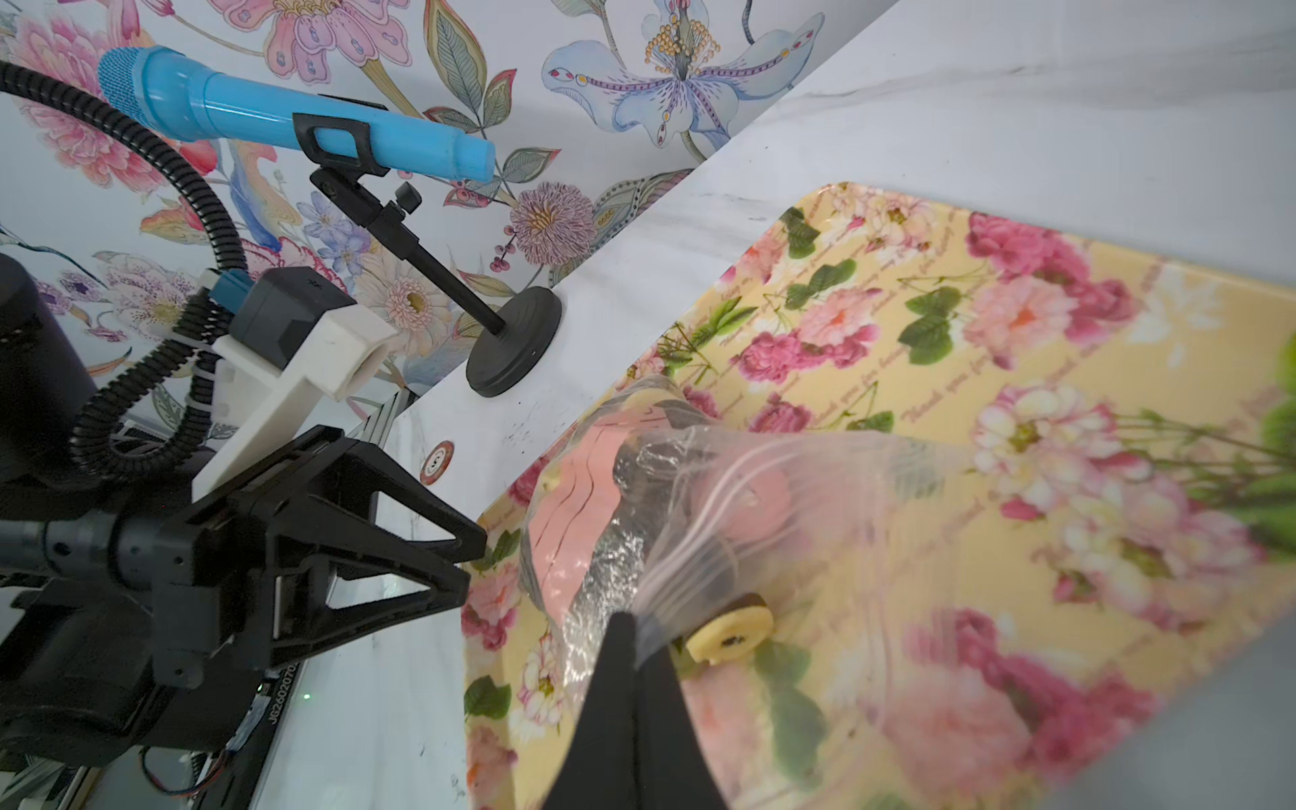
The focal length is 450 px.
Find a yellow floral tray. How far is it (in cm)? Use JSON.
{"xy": [1104, 364], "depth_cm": 13.5}
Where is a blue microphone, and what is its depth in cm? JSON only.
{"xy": [191, 102], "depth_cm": 27.8}
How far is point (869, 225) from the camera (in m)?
0.222
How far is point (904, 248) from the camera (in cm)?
20.4
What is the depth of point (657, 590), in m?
0.119
